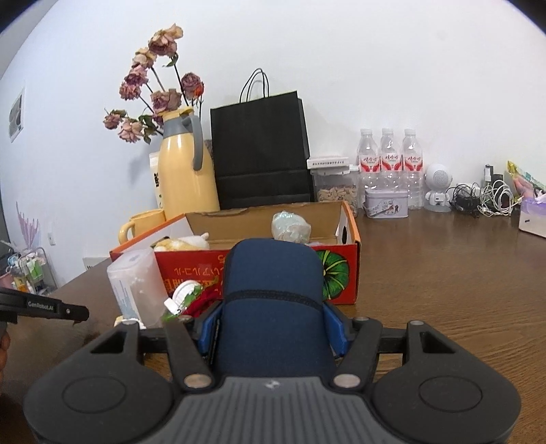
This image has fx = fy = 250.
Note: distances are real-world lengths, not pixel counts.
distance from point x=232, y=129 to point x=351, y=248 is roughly 0.524 m
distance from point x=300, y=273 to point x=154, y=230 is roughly 0.364 m
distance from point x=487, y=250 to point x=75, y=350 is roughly 0.622 m
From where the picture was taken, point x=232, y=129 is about 0.616 m away.
